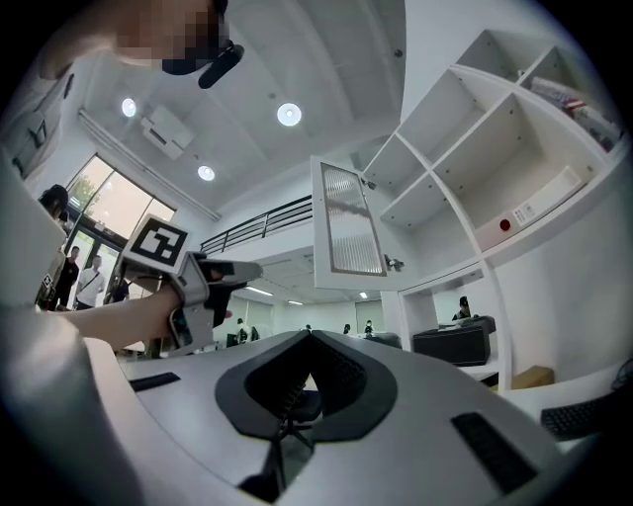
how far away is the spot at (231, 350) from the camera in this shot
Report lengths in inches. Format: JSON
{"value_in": 2.8}
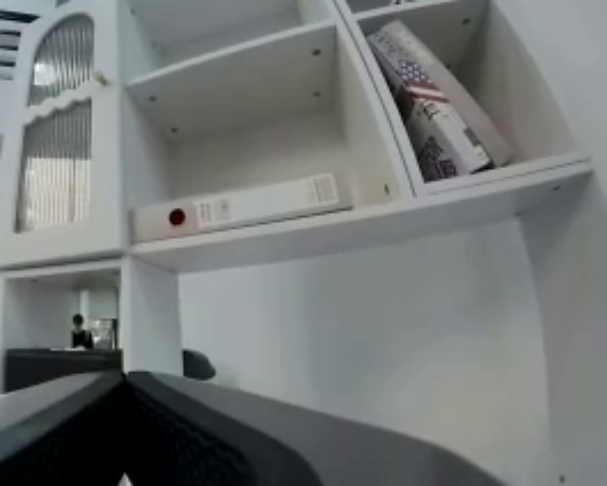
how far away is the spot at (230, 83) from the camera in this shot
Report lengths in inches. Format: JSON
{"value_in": 24.4}
